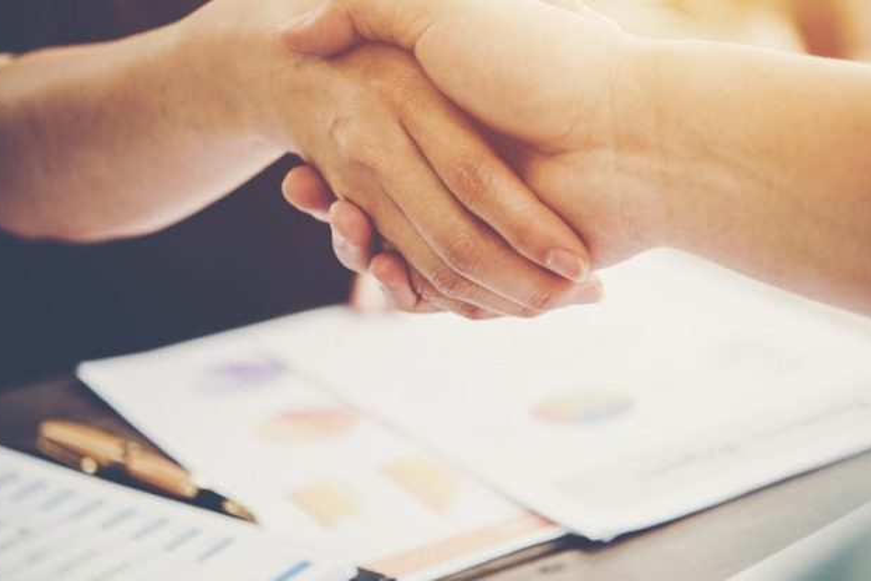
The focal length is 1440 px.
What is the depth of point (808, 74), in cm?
49.8
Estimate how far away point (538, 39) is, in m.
0.532
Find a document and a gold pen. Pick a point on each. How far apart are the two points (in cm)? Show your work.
Document: at (632, 392), depth: about 56.7 cm
Gold pen: at (128, 462), depth: about 51.7 cm
Gap across the image: about 18.7 cm
Depth gap = 56.7 - 51.7 = 5.0 cm
Total distance = sqrt(gap across the image^2 + depth gap^2) = sqrt(18.7^2 + 5.0^2) = 19.4 cm
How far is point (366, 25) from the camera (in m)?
0.557
